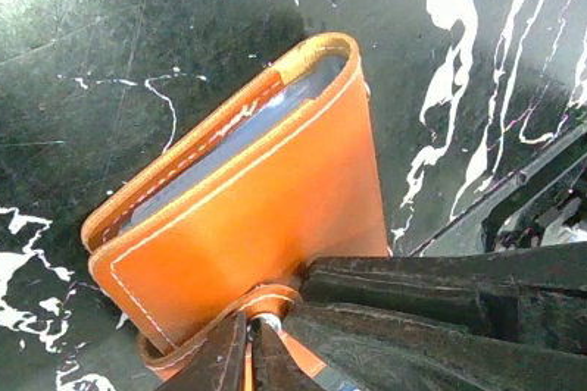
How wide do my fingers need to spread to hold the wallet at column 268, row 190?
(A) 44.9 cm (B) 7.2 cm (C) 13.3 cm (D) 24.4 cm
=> (B) 7.2 cm
